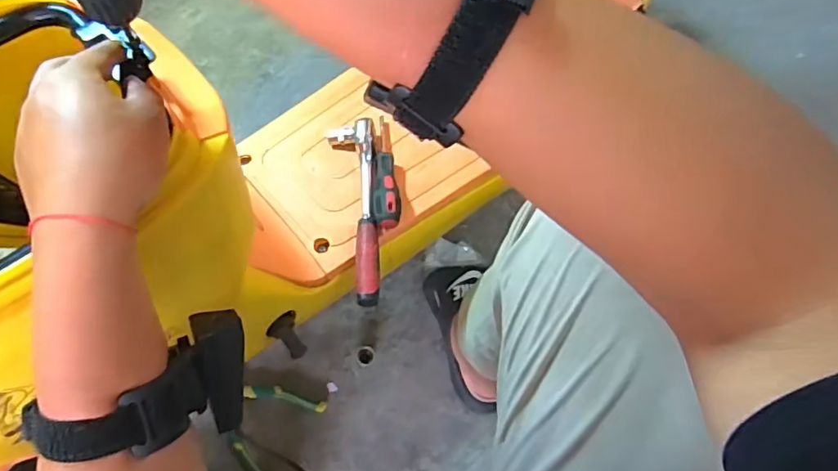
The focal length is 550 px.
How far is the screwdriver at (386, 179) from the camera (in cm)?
70.6
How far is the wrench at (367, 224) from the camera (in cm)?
68.7
